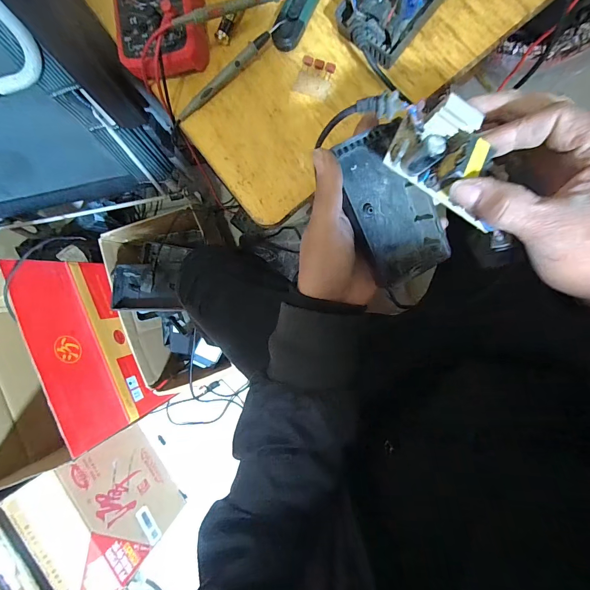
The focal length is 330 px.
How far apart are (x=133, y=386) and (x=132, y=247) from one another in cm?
36.2

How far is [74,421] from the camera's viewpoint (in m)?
0.591

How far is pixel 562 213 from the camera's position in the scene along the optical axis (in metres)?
0.189

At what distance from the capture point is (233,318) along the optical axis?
1.497 feet

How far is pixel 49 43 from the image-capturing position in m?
0.391

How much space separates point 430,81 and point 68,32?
0.414 m

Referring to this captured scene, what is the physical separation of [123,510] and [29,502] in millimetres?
199

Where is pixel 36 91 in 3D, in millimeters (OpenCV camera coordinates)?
(-366, -288, 470)

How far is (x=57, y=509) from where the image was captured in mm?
725

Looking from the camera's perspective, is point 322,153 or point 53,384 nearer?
point 322,153

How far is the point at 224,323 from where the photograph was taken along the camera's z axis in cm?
46.1

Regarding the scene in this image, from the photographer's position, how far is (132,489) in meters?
0.872

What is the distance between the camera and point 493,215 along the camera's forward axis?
199 millimetres

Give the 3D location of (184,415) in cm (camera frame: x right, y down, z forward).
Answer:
(-33.5, 36.6, 100.8)

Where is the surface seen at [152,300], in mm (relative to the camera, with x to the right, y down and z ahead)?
(-345, 14, 798)

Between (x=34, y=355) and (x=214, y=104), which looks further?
(x=34, y=355)

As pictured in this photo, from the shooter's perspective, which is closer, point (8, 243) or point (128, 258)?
point (128, 258)

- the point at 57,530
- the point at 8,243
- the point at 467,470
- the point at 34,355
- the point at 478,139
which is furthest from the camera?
the point at 8,243

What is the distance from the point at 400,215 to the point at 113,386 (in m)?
0.684

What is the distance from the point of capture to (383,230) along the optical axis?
11.57 inches

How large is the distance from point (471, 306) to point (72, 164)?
0.738 meters

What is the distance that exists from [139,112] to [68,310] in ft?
1.377

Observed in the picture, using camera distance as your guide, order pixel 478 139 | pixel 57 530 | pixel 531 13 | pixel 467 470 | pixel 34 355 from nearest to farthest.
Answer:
pixel 478 139 → pixel 467 470 → pixel 531 13 → pixel 34 355 → pixel 57 530
